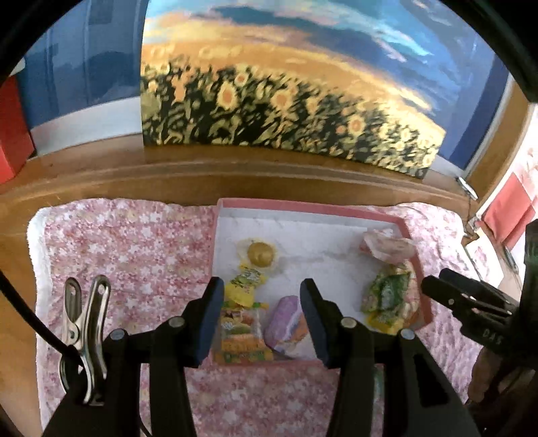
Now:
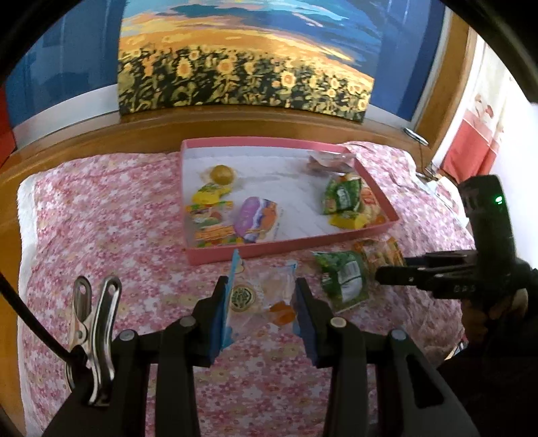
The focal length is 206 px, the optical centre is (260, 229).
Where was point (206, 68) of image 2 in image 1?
[256, 99]
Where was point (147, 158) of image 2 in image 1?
[174, 214]
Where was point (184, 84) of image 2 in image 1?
[225, 118]
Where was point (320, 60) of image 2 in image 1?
[396, 104]
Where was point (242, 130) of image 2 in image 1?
[293, 189]
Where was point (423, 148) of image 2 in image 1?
[472, 203]
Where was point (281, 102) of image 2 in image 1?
[343, 152]
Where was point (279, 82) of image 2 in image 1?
[345, 128]
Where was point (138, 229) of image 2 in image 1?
[159, 307]
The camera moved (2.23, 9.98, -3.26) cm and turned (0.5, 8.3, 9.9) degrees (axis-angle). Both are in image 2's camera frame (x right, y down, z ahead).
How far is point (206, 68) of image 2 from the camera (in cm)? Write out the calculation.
Match in image 1: (256, 99)
Lens distortion: too large to triangulate
Estimated depth ≈ 23.1 cm
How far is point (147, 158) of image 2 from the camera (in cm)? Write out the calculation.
Match in image 1: (174, 214)
Lens distortion: too large to triangulate
Estimated depth ≈ 23.9 cm
